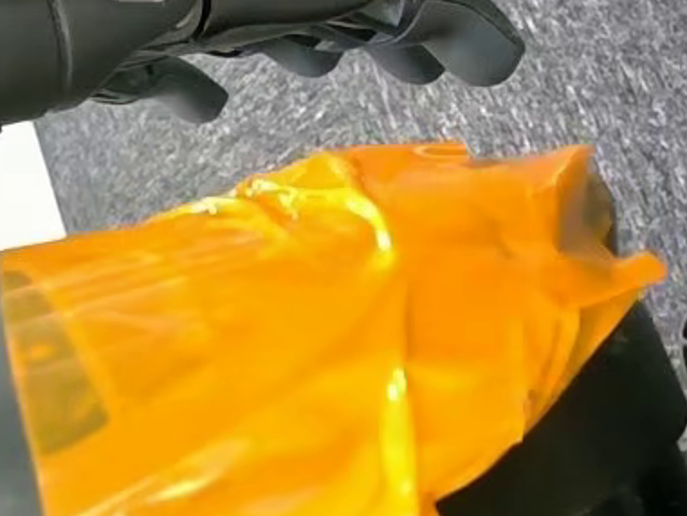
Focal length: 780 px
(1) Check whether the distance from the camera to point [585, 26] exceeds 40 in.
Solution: No
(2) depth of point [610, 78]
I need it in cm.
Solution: 58.9 cm
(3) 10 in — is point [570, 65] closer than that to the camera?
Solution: No
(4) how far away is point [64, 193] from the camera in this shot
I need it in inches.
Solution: 46.0 in
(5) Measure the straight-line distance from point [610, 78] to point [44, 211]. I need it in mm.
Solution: 874 mm
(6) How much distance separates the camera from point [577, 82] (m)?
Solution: 0.606 m
